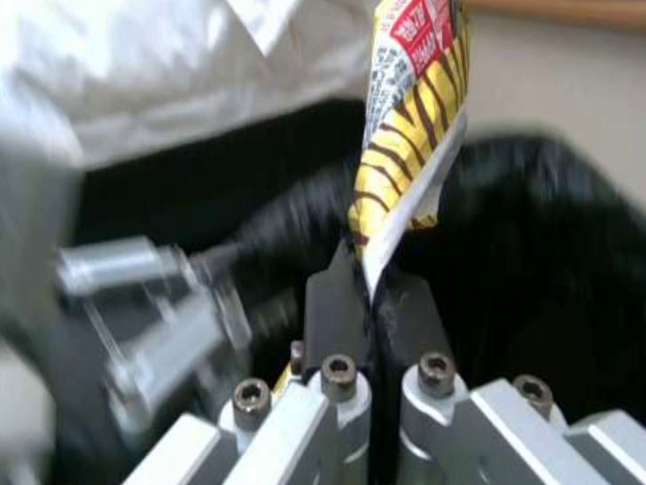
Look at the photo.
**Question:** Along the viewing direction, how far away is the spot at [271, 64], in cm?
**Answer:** 57.6

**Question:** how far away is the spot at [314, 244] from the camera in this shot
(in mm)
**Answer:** 192

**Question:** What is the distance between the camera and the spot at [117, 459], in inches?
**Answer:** 5.3

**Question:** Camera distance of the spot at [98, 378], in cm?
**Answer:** 13.8

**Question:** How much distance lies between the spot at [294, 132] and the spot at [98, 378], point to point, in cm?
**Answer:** 55.7

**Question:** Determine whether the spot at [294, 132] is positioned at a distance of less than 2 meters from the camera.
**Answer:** yes

